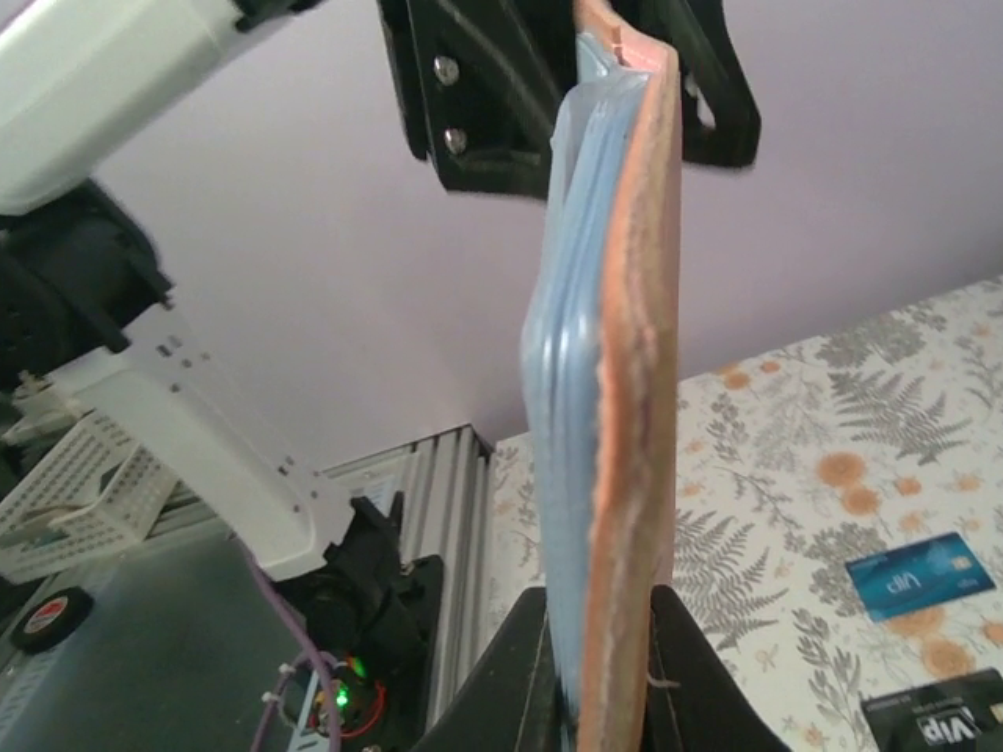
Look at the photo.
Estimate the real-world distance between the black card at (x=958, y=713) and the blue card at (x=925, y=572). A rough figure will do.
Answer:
103 millimeters
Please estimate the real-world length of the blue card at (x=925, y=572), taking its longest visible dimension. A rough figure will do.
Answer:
84 millimeters
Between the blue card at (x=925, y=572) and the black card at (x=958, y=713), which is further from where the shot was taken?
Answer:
the blue card
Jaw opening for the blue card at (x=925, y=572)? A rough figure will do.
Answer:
47 millimeters
